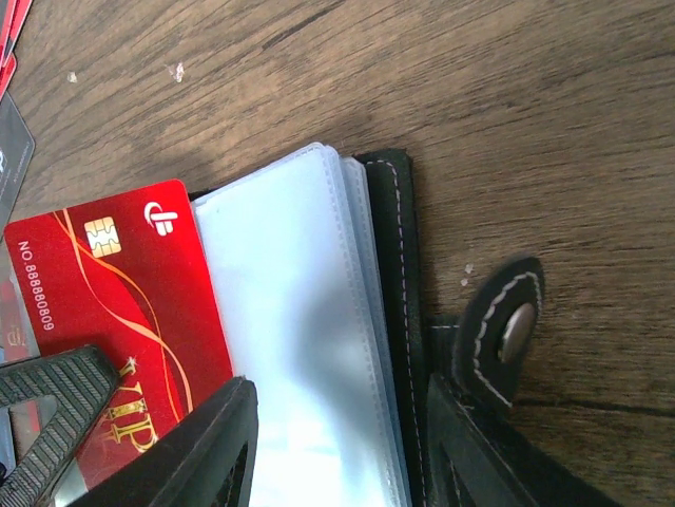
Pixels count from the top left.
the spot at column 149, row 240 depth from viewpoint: 12.1cm.
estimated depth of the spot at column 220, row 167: 13.4cm.
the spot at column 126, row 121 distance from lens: 16.2cm.
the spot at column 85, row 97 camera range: 17.7cm.
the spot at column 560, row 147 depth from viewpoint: 8.2cm.
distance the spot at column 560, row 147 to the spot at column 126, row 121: 15.4cm.
